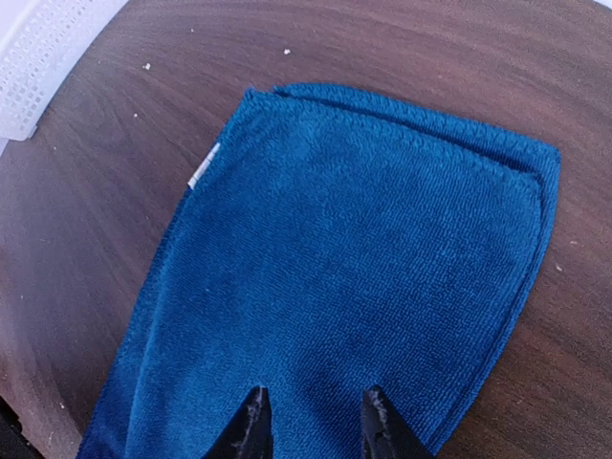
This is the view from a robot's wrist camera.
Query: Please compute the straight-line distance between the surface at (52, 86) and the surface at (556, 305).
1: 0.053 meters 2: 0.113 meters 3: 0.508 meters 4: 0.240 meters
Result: 3
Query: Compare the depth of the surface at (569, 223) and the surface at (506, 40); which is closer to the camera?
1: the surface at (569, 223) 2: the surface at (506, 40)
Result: 1
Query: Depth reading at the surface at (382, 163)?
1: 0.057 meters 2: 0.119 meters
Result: 2
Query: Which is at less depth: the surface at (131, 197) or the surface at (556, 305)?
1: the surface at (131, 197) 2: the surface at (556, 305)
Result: 2
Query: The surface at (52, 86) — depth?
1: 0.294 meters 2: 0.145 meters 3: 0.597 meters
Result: 1
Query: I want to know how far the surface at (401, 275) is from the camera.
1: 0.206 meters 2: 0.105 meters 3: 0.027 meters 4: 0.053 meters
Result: 2
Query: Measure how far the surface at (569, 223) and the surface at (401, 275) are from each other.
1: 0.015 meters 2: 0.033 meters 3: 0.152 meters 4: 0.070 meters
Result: 4
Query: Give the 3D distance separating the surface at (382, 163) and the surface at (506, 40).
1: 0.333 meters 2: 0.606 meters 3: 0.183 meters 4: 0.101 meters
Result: 4
